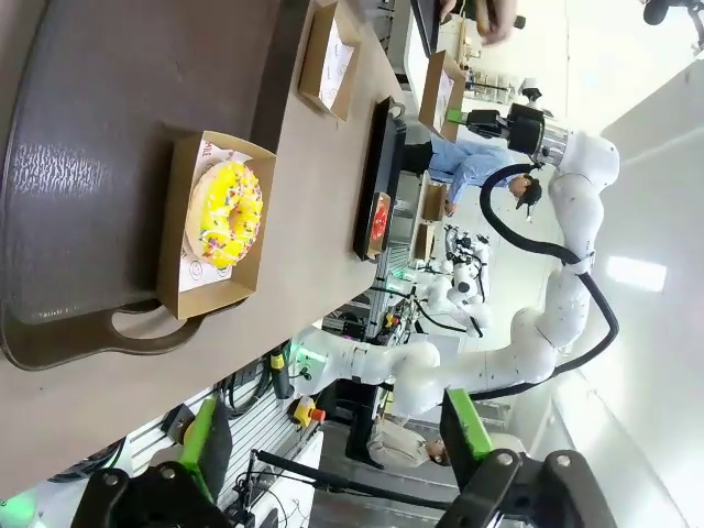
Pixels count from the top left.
The scene depth at the surface at (x=220, y=155) is 31 cm.
The distance between the lens and the surface at (x=187, y=230) is 29 cm.
The image puts the surface at (x=233, y=393) at a depth of 76 cm.
Along the camera's viewing axis, the surface at (x=436, y=327) is 286 cm out.
From the lens, the surface at (x=150, y=476) is about 9 cm away.
The distance from the camera to the surface at (x=468, y=212) is 454 cm.
